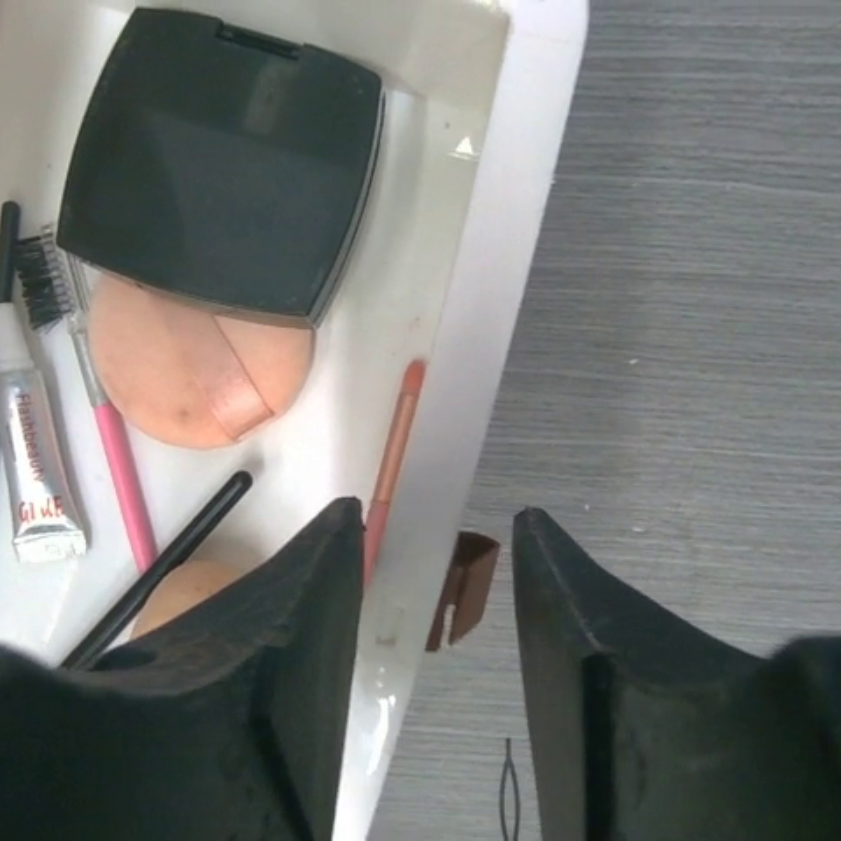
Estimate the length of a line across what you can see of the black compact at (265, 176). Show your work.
True size ≈ 6.9 cm
Edges: (83, 123), (364, 205)
Size in the image = √((364 − 83)² + (205 − 123)²) = 293 px
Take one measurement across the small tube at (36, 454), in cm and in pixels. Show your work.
True size ≈ 6.9 cm
Edges: (16, 312), (52, 560)
Size in the image = √((52 − 16)² + (560 − 312)²) = 251 px
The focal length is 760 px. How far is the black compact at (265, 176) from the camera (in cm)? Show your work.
Depth = focal length × true size / size in the image = 760 × 6.9 / 293 = 17.9 cm
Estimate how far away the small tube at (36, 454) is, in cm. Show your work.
Depth = focal length × true size / size in the image = 760 × 6.9 / 251 = 20.9 cm
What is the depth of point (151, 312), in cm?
19.2
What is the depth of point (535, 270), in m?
0.28
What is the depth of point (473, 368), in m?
0.14
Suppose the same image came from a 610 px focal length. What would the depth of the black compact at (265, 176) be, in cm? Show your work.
Depth = focal length × true size / size in the image = 610 × 6.9 / 293 = 14.4 cm
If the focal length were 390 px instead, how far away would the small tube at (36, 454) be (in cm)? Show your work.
Depth = focal length × true size / size in the image = 390 × 6.9 / 251 = 10.7 cm
